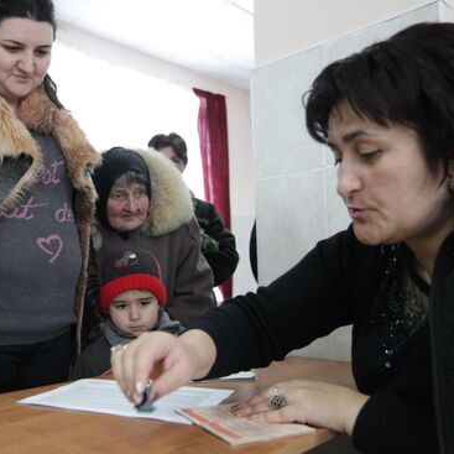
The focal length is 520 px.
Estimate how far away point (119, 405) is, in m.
0.933
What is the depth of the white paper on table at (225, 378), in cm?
114.7
